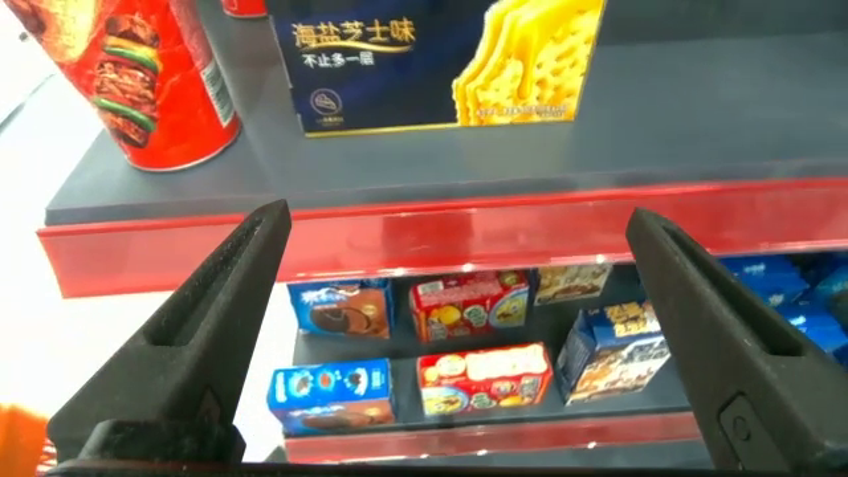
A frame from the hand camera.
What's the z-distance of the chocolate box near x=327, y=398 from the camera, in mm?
Estimated at 454 millimetres.
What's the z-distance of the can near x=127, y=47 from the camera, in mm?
Estimated at 180 millimetres.
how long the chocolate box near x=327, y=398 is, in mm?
Somewhere around 129 millimetres.
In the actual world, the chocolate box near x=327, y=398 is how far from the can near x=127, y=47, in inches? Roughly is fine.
~14 inches
